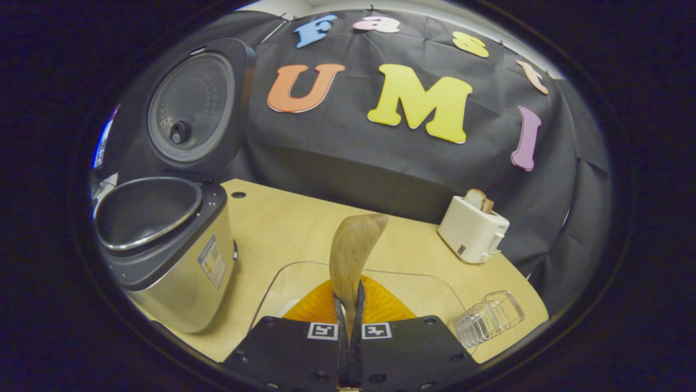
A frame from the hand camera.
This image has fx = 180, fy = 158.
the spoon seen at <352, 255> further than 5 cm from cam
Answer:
yes
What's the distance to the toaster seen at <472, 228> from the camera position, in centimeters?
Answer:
38.9
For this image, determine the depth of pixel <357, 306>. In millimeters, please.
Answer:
92
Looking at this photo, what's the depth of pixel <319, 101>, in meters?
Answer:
0.566
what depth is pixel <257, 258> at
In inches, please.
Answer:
10.7
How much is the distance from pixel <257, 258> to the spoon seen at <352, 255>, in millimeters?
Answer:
258
